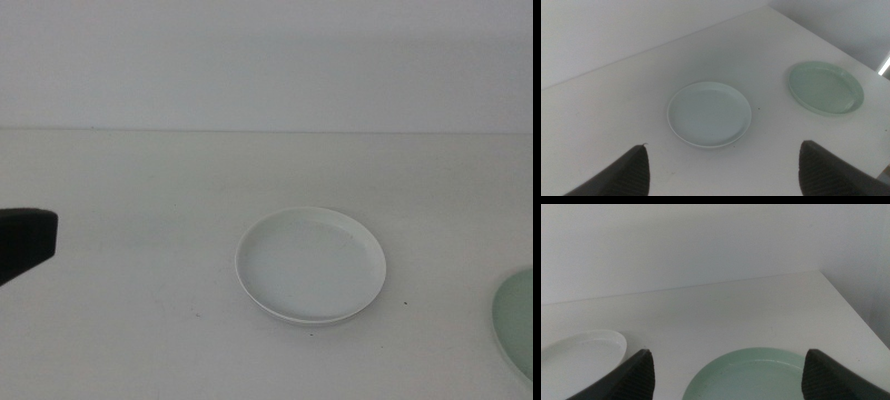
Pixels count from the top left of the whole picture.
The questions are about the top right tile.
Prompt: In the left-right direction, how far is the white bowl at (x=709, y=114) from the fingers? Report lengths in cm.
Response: left 1.7

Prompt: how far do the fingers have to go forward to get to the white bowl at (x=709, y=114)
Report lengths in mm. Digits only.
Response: 414

